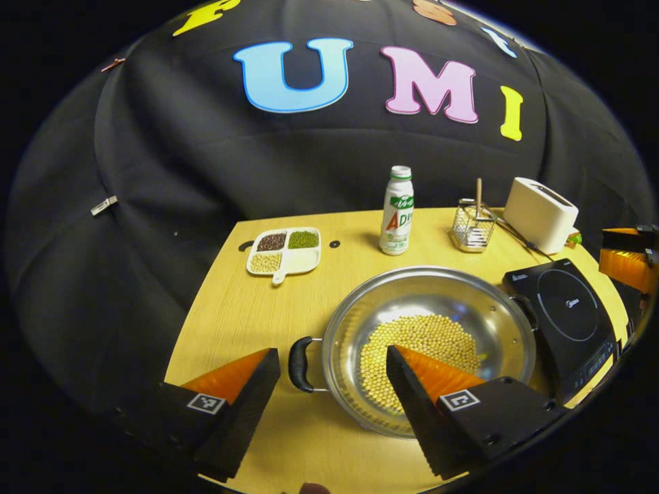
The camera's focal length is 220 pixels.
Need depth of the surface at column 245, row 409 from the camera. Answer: 6.9 centimetres.
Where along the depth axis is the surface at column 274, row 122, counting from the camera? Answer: 50.3 centimetres.
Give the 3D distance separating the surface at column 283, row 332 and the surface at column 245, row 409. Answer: 26.7 centimetres.
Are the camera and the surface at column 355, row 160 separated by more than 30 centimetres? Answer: Yes.
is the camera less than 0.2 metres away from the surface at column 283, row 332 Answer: No.
